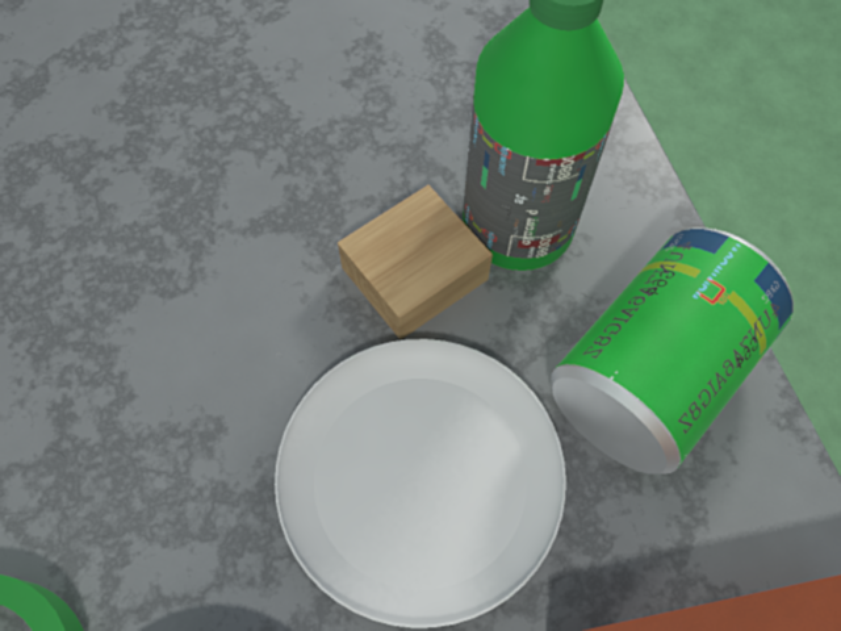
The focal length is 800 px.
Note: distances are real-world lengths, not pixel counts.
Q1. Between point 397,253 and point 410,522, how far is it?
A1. 5.6in

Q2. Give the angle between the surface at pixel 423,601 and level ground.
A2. 22°

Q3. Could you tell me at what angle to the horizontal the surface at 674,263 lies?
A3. 41°

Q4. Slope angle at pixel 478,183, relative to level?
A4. 90°

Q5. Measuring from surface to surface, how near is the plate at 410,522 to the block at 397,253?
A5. 0.3in

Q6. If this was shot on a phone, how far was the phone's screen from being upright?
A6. 65°

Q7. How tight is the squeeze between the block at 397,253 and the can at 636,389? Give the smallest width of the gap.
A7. 2.7in

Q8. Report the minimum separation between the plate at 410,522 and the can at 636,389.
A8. 0.3in

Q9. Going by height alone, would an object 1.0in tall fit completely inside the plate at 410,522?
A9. Nope

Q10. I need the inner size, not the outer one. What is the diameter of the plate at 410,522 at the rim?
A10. 5.6in

